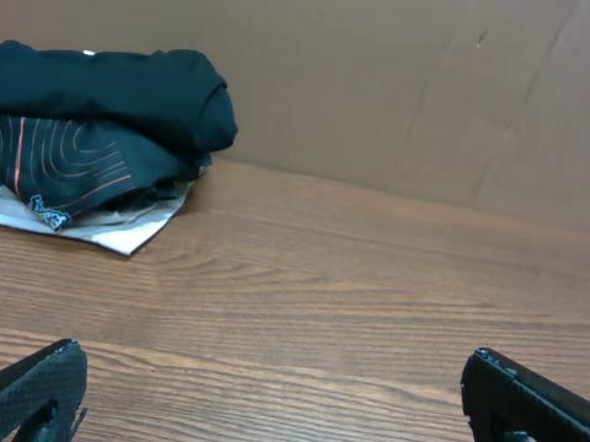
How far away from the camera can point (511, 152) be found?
623 millimetres

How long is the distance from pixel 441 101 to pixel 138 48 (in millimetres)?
427

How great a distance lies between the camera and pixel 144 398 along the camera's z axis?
254 millimetres

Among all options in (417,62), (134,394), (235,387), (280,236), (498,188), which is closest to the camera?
(134,394)

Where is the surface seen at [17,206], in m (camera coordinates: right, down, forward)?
(-0.254, -0.013, 0.352)

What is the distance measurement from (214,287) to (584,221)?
0.657 meters

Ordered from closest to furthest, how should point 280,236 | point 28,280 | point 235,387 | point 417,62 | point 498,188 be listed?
1. point 235,387
2. point 28,280
3. point 280,236
4. point 417,62
5. point 498,188

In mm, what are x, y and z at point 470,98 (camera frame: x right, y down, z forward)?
(249, -174, 577)

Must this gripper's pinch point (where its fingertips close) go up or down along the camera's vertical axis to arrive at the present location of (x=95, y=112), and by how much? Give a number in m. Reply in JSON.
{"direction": "up", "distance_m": 0.130}

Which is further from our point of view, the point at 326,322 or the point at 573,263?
the point at 573,263

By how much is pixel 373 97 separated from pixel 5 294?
19.31 inches

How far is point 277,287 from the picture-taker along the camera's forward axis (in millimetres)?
380

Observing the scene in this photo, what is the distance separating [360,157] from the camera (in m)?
0.617

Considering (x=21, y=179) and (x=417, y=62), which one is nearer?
(x=21, y=179)

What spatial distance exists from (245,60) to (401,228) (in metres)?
0.311

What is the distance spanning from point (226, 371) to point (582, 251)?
1.944 ft

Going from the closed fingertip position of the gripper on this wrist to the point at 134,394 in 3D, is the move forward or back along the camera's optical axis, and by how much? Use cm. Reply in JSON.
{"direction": "forward", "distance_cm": 15.9}

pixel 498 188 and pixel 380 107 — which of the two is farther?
pixel 498 188

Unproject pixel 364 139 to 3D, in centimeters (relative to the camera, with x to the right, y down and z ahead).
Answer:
(10.3, -12.2, 60.2)

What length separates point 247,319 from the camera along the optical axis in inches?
13.23

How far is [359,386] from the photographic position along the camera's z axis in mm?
305

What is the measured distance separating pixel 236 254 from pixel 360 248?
0.154 m

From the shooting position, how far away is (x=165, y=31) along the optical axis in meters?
0.516

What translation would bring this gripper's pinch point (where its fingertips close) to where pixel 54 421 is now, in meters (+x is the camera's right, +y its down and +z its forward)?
(-0.045, 0.008, -0.014)

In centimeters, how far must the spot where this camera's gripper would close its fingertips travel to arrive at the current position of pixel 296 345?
24.0

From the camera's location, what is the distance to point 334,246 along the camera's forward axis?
47.0 centimetres

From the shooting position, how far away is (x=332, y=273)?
423mm
